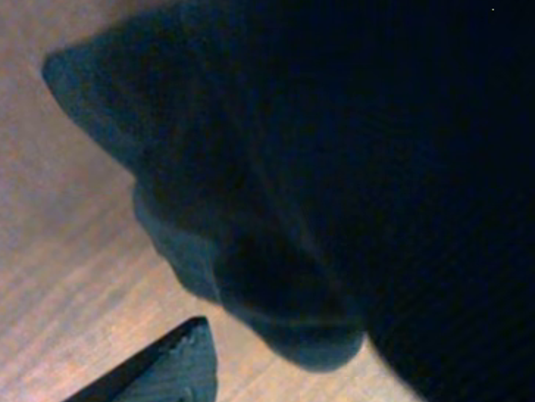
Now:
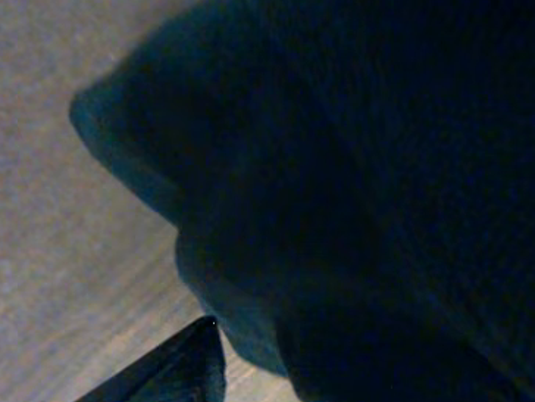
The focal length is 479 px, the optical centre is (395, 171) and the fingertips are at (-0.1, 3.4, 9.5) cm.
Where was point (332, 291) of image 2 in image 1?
[250, 221]
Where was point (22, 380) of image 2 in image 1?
out of view
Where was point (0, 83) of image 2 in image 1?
out of view
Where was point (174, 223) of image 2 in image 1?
[129, 170]
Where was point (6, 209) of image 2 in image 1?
out of view
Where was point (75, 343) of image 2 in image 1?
[39, 274]
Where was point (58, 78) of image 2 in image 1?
[11, 40]
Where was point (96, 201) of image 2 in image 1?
[54, 150]
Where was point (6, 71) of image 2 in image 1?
out of view
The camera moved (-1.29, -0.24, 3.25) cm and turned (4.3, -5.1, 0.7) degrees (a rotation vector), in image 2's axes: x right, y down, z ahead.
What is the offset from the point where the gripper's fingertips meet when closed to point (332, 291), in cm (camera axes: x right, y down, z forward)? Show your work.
In image 1: (250, 221)
Lens distortion: small
Corrected for the turn = (250, 221) rotated by (-4.3, 5.1, -0.7) degrees = (295, 258)
Shift in x = 295 - 332 = -37 px
Pixels from centre = 295 - 395 = -100 px
Depth = (focal length * move right - pixels from centre * move ahead) / shift = (479 * (-1.29) - (-100) * 3.25) / (-37) = (-617.91 - (-325)) / (-37) = -292.91 / (-37) = 7.9 cm
Right of the camera = (x - centre x) * depth / focal length = (332 - 395) * 7.9 / 479 = -1.0 cm
Down from the camera = (y - centre y) * depth / focal length = (291 - 171) * 7.9 / 479 = 2.0 cm
Offset = (right, down, depth) - fingertips = (-1.0, 2.0, 7.9) - (-0.1, 3.4, 9.5) = (-0.9, -1.4, -1.6) cm
If I closed now, would that point be between the fingertips? no
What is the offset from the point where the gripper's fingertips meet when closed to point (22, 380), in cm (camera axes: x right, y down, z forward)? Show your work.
In image 1: out of view, so can't triangulate
Depth ~ 15.5 cm
Right of the camera ~ -12.2 cm
Down from the camera ~ 6.9 cm
Offset = (right, down, depth) - fingertips = (-12.2, 6.9, 15.5) - (-0.1, 3.4, 9.5) = (-12.1, 3.5, 6.0) cm
If I closed now, would that point be between the fingertips? no
